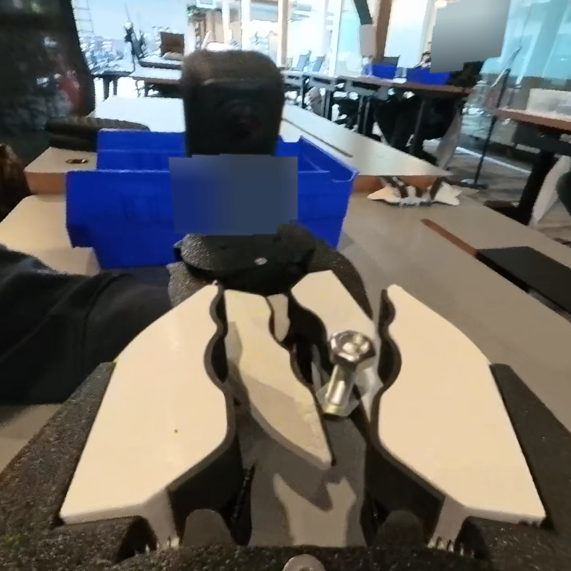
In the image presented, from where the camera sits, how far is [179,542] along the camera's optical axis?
0.063 meters

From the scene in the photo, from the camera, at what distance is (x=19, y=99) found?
1249mm

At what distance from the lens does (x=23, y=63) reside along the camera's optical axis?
124.5 centimetres

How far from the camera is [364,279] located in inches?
16.60

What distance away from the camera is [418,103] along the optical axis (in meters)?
3.375

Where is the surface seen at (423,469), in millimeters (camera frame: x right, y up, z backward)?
(25, -33, -62)

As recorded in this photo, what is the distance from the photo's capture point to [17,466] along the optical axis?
0.219ft

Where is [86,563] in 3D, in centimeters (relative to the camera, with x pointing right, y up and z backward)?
(-2.8, -4.0, -5.1)

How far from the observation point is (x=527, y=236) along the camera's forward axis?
1.888 feet

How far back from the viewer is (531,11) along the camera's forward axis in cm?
442.6

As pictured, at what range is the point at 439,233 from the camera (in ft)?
1.856

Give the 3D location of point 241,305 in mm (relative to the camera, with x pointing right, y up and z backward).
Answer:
(-18, -11, -173)
